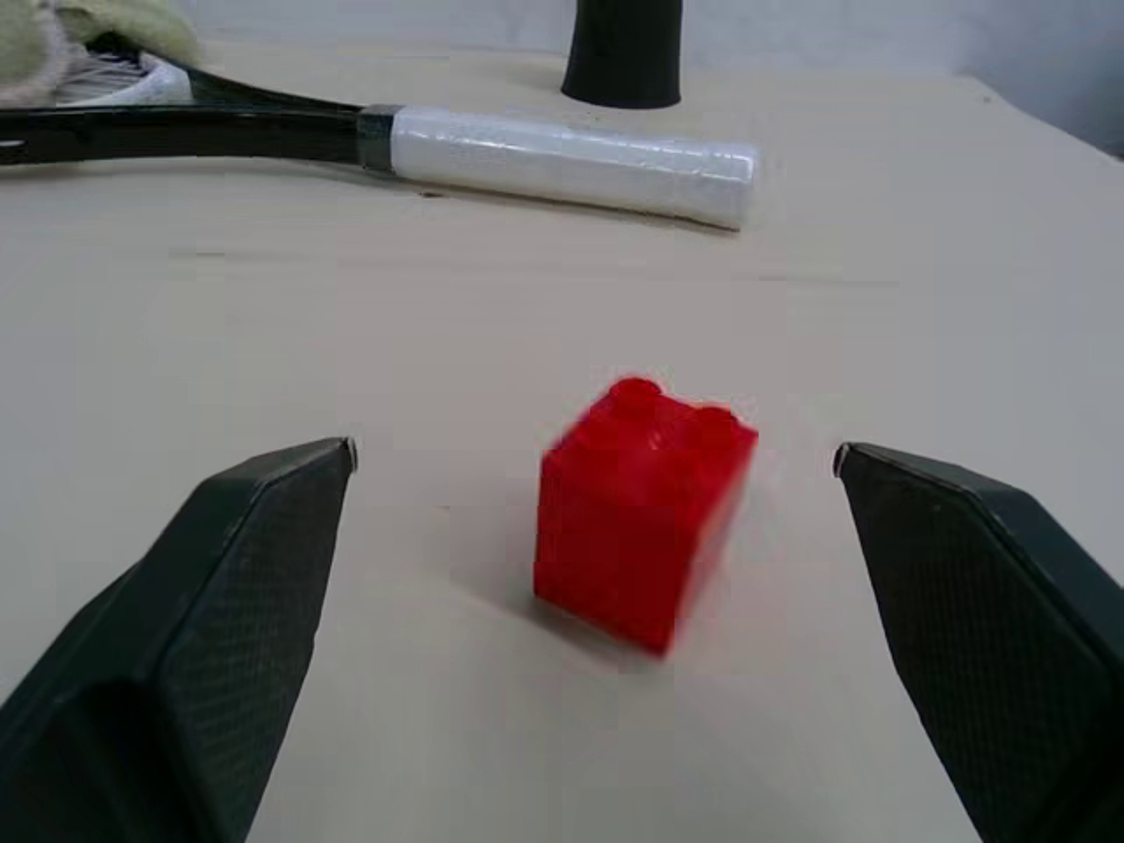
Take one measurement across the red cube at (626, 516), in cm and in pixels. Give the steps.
Actual size ≈ 4.8 cm
Edges: (586, 622), (672, 398)
Size in pixels = √((672 - 586)² + (622 - 398)²) = 240 px
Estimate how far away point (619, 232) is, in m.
0.291
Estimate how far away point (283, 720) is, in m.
0.076
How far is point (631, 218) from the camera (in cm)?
30.3
